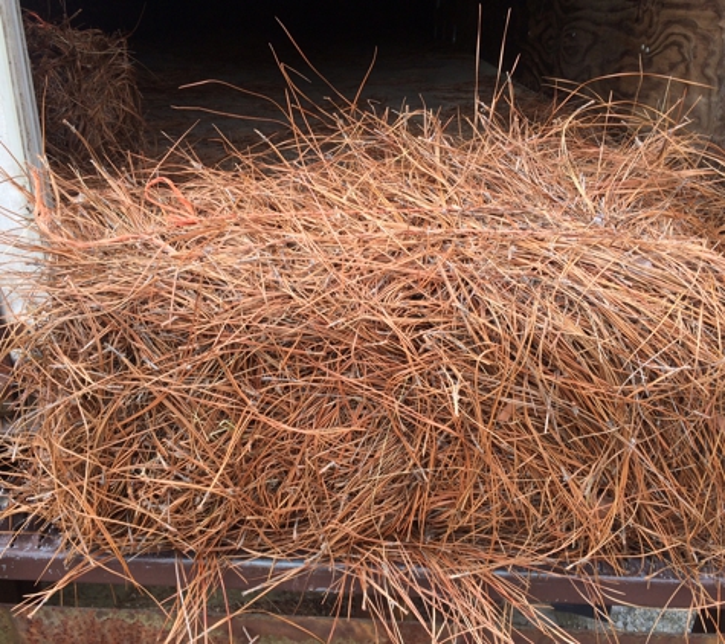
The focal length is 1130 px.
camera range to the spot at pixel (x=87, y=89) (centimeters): 250
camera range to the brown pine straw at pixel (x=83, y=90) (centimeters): 249
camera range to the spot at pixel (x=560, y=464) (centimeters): 169
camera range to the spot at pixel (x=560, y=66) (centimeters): 312
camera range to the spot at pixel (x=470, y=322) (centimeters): 167
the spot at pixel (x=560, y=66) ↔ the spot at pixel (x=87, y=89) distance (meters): 1.32
